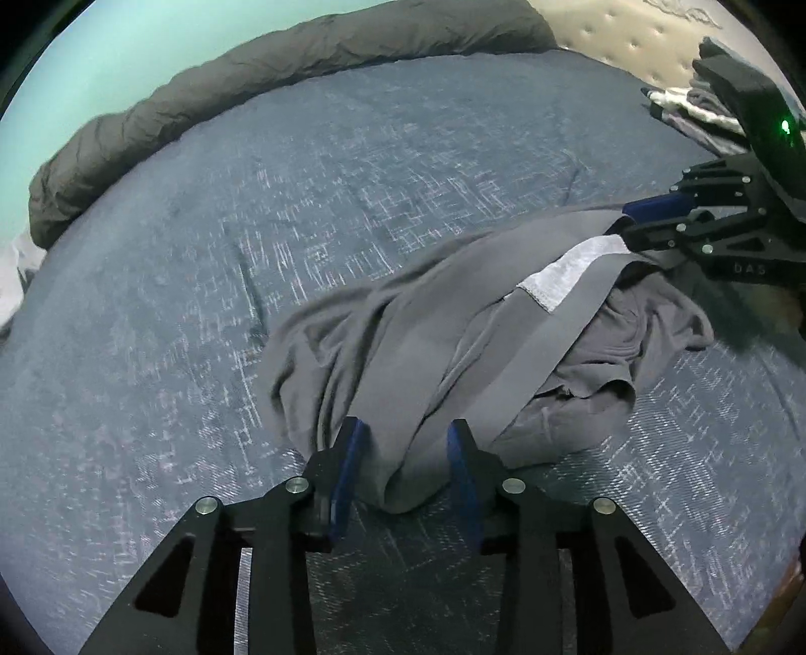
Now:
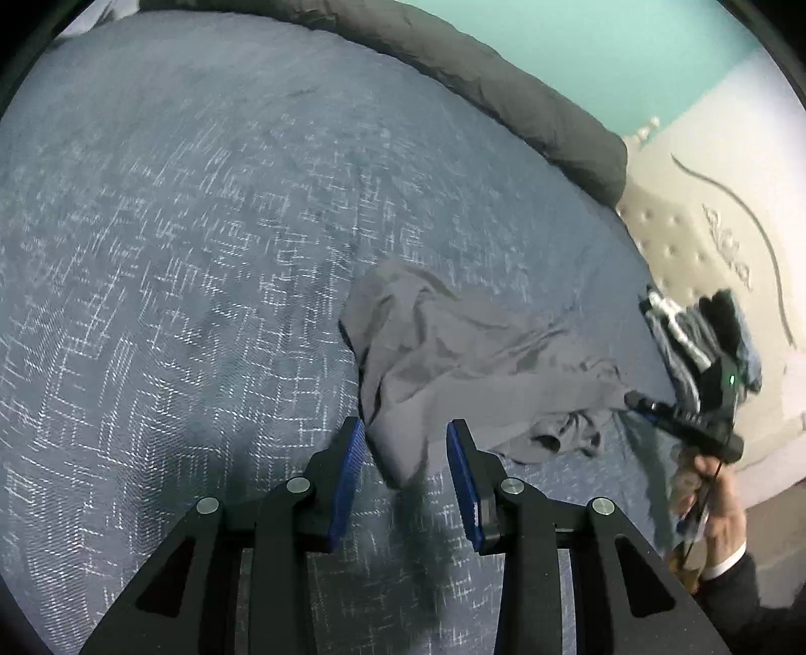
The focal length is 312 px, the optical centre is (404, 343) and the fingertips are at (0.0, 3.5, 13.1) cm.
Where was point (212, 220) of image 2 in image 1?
[148, 404]
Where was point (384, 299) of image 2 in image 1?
[282, 376]
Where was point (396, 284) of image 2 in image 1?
[293, 347]
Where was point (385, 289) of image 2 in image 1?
[284, 362]
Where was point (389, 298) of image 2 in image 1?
[289, 369]
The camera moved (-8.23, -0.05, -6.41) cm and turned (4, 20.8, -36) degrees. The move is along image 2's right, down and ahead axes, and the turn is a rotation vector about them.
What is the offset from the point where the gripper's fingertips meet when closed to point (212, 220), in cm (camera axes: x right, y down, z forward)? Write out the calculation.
Match in image 1: (148, 404)
Lens distortion: too large to triangulate
Estimated depth ≈ 13.9 cm
Right of the camera ≈ -10.7 cm
Down from the camera ≈ -6.9 cm
Offset = (right, down, depth) - fingertips = (-10.7, -6.9, 13.9) - (0.0, 3.5, 13.1) = (-10.7, -10.4, 0.8) cm
If I closed now, would that point be between the fingertips? no
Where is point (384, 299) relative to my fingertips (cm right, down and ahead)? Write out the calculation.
Match in image 1: (282, 376)
Lens distortion: small
With the camera's turn undone = (282, 376) rotated by (-4, -20.8, 36) degrees = (127, 269)
Shift in x = 127 - 384 = -257 px
Pixels from centre = 127 - 404 = -277 px
Depth = (focal length * move right - pixels from centre * move ahead) / shift = (312 * (-8.23) - (-277) * (-6.41)) / (-257) = (-2567.76 - 1775.57) / (-257) = -4343.33 / (-257) = 16.9 cm
Right of the camera = (x - centre x) * depth / focal length = (384 - 404) * 16.9 / 312 = -1.1 cm
Down from the camera = (y - centre y) * depth / focal length = (299 - 343) * 16.9 / 312 = -2.4 cm
Offset = (right, down, depth) - fingertips = (-1.1, -2.4, 16.9) - (0.0, 3.5, 13.1) = (-1.1, -5.9, 3.8) cm
If I closed now, would that point be between the fingertips? no
